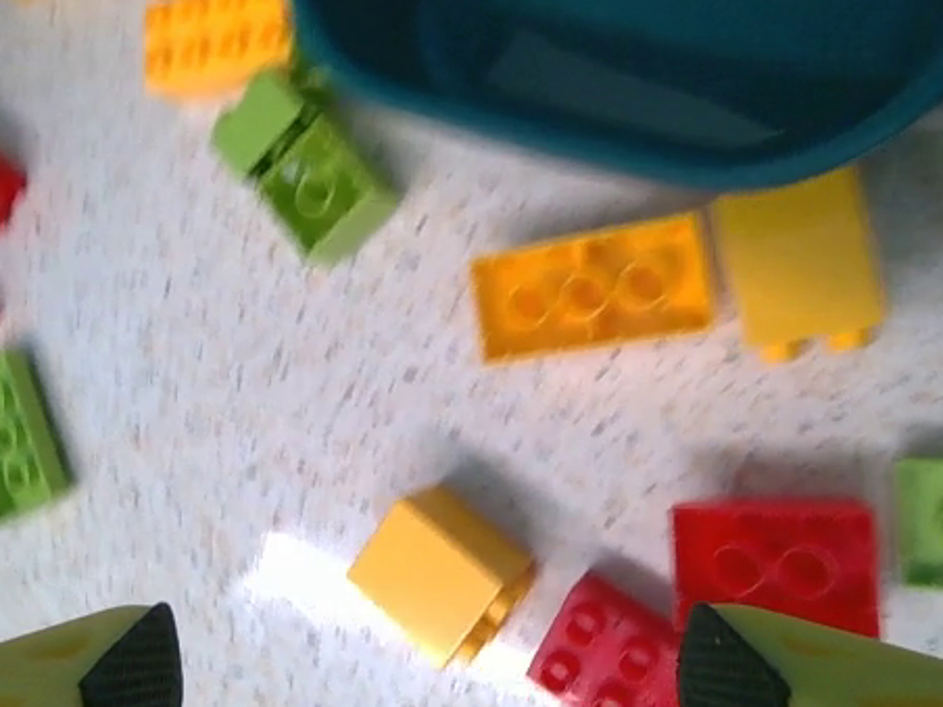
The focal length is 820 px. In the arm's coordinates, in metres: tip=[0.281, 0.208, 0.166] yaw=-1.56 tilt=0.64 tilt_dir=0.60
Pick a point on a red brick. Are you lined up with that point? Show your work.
Red brick: at (612, 662)
Going straight down, the gripper lands at: (633, 488)
Offset right in the image ≈ -0.004 m
Offset up in the image ≈ -0.045 m
Image right, in the arm's axes = (cos(yaw), sin(yaw)) = (cos(-1.56), sin(-1.56)) = (0.011, -1.000)
Image up, in the arm's axes = (-sin(yaw), cos(yaw)) = (1.000, 0.011)
Move = offset right × image right + offset up × image up = -0.004 × (0.011, -1.000) + (-0.045) × (1.000, 0.011) = (-0.045, 0.004) m
Goal = tip + move = (0.281, 0.208) + (-0.045, 0.004) = (0.236, 0.212) m
Distance to move = √((-0.045)² + 0.004²) = 0.045 m
Lined up (within 0.02 m)? 0.045 ≥ 0.02, so no
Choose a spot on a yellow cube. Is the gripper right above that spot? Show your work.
Yellow cube: at (441, 572)
Going straight down, the gripper lands at: (633, 488)
Offset right in the image ≈ -0.048 m
Offset up in the image ≈ -0.021 m
Image right, in the arm's axes = (cos(yaw), sin(yaw)) = (cos(-1.56), sin(-1.56)) = (0.011, -1.000)
Image up, in the arm's axes = (-sin(yaw), cos(yaw)) = (1.000, 0.011)
Move = offset right × image right + offset up × image up = -0.048 × (0.011, -1.000) + (-0.021) × (1.000, 0.011) = (-0.022, 0.048) m
Goal = tip + move = (0.281, 0.208) + (-0.022, 0.048) = (0.259, 0.256) m
Distance to move = √((-0.022)² + 0.048²) = 0.053 m
Lined up (within 0.02 m)? 0.053 ≥ 0.02, so no
